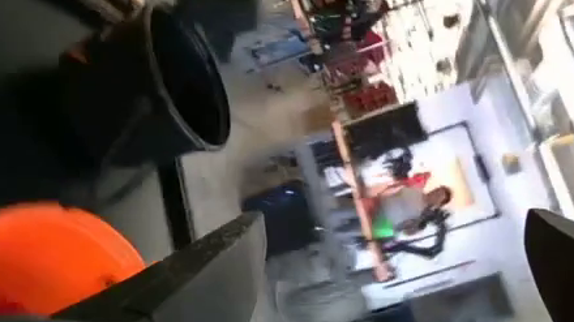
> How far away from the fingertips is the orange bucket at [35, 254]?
25.7 centimeters.
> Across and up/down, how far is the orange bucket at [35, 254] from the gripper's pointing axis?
Left 20.5 centimeters / down 9.2 centimeters.
